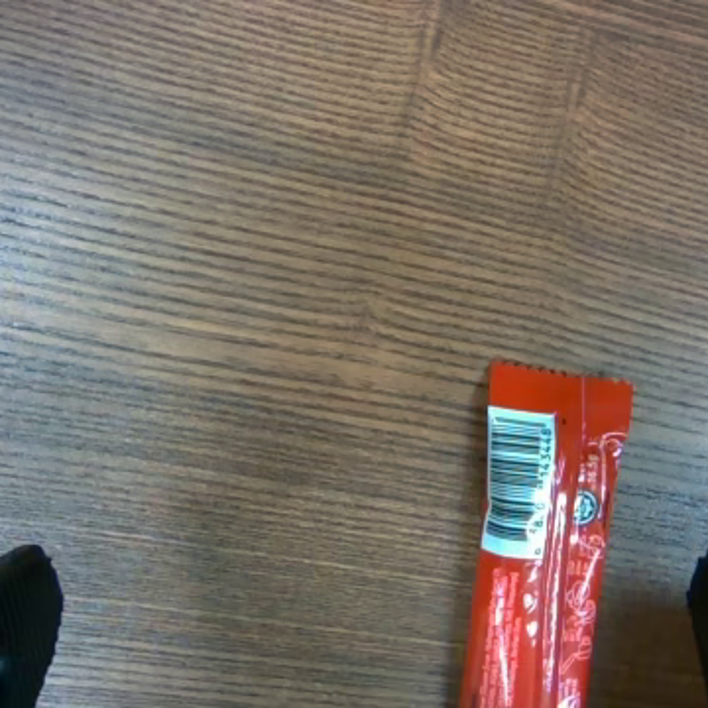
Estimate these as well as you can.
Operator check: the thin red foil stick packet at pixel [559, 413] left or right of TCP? right
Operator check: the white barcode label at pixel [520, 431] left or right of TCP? right
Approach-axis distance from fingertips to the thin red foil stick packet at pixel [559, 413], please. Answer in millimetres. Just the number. 55
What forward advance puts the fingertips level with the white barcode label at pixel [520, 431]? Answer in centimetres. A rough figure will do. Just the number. 5
